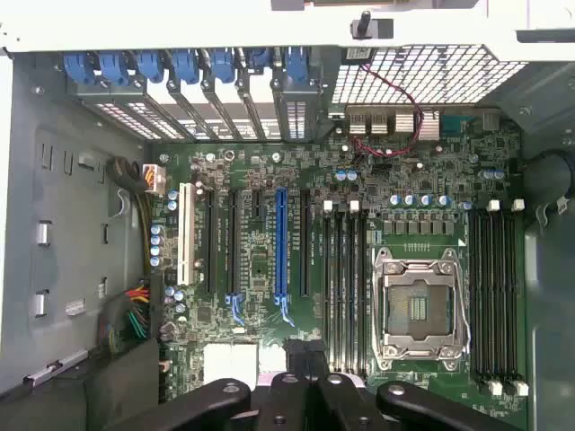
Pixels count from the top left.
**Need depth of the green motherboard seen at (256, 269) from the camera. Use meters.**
Looks like 0.307 meters.

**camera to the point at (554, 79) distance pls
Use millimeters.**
I'd say 202 millimeters.

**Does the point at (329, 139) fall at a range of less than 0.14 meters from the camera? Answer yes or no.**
No.

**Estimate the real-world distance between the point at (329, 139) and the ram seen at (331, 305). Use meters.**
Roughly 0.144 meters in a straight line.

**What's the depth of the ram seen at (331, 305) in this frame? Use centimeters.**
Approximately 30.2 centimeters.

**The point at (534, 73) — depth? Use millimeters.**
That's 209 millimeters.

